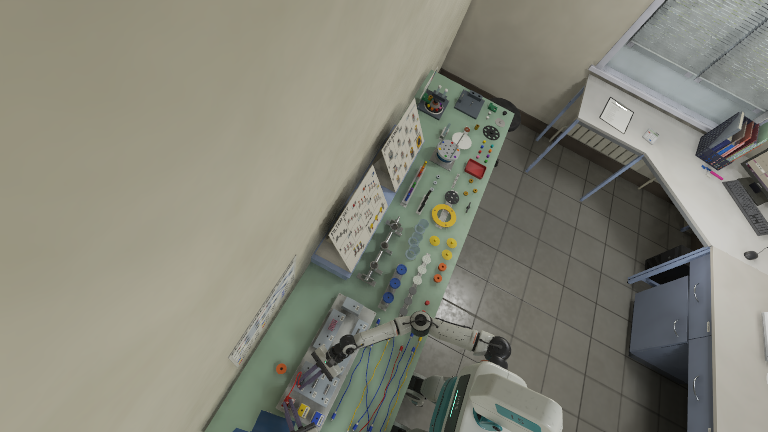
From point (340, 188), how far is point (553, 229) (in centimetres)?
235.3

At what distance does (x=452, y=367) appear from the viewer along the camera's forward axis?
2.585m

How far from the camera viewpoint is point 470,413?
1.267 meters

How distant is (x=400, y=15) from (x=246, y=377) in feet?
4.806

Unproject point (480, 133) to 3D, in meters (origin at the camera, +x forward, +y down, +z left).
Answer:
(2.521, -0.544, -0.636)

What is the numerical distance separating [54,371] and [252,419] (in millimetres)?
1264

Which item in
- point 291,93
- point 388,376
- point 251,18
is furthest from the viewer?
point 388,376

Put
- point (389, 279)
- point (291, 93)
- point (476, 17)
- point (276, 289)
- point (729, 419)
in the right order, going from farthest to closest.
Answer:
point (476, 17)
point (729, 419)
point (389, 279)
point (276, 289)
point (291, 93)

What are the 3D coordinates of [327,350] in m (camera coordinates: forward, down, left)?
(1.549, 0.545, 0.229)

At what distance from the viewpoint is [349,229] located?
170.4 centimetres

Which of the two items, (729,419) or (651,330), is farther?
(651,330)

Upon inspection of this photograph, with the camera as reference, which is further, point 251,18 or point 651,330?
point 651,330

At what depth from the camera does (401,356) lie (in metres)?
1.755

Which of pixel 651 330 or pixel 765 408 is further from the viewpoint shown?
pixel 651 330

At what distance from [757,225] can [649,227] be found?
85.4 centimetres

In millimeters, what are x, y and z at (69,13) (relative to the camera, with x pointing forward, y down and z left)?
(251, -133, 206)

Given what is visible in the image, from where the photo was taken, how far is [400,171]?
2.058 metres

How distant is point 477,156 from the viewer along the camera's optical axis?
2.401 meters

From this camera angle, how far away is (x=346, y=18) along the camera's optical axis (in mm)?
720

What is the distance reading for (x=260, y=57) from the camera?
0.502 m

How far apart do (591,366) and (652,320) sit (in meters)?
0.556

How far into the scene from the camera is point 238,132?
0.549 m

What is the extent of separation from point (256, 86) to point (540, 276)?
9.836 feet
